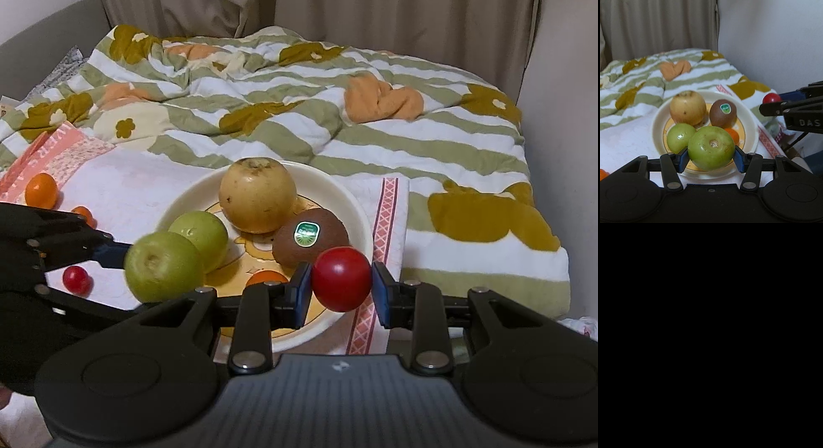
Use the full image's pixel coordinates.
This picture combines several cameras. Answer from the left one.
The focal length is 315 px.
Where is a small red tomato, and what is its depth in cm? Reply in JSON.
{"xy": [76, 280], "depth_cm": 21.8}
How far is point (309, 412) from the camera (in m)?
0.043
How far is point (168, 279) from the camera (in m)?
0.155
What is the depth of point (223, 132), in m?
0.730
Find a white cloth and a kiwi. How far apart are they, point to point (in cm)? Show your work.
White cloth: at (126, 184), depth ≈ 33.8 cm
Kiwi: at (310, 242), depth ≈ 24.0 cm
Difference across the image ≈ 25.8 cm
Depth difference = 33.8 - 24.0 = 9.8 cm
Distance = √(difference across the image² + depth difference²) = √(25.8² + 9.8²) = 27.6 cm
